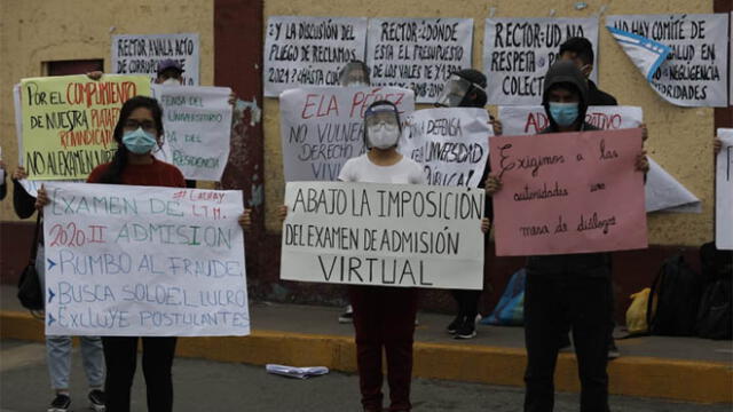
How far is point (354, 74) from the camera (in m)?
9.297
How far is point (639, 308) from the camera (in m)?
8.828
